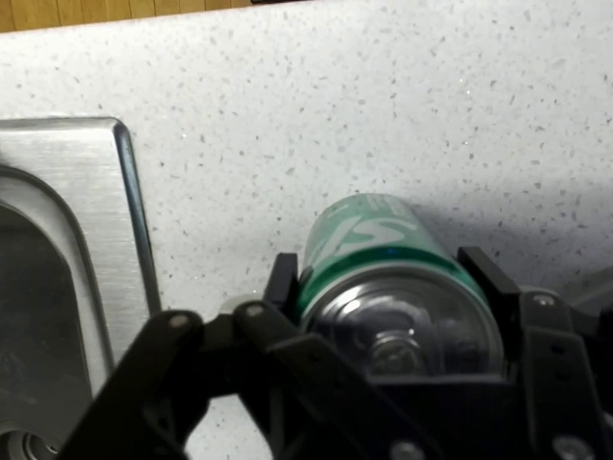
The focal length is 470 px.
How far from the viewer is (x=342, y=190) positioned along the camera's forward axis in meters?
0.217

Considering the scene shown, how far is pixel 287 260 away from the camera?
0.528 feet

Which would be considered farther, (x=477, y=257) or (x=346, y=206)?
(x=346, y=206)

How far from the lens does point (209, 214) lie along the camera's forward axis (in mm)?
226

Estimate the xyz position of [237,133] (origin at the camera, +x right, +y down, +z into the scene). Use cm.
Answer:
(-3.2, -4.5, 21.6)

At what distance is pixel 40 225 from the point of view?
0.240m

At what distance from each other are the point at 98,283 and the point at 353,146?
149 mm

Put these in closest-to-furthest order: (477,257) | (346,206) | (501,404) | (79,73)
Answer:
(501,404) → (477,257) → (346,206) → (79,73)

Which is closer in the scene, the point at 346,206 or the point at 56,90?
the point at 346,206

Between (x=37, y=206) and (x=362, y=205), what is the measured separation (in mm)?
169

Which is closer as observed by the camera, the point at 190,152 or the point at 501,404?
the point at 501,404

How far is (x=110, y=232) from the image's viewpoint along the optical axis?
232 mm

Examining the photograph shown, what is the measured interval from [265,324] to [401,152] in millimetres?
124

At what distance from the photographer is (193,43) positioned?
0.208 metres

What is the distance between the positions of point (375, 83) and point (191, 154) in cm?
9.1

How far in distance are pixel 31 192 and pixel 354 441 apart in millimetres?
227

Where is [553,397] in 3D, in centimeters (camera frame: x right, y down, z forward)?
(4.2, 2.9, 8.1)

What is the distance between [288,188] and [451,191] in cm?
7.4

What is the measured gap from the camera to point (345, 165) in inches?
8.42

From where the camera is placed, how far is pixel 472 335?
0.428 feet

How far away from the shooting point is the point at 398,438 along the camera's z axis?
7.2 centimetres

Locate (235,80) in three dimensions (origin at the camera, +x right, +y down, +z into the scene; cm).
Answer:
(-3.2, -6.8, 21.0)

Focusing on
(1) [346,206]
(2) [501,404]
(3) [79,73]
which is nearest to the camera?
(2) [501,404]
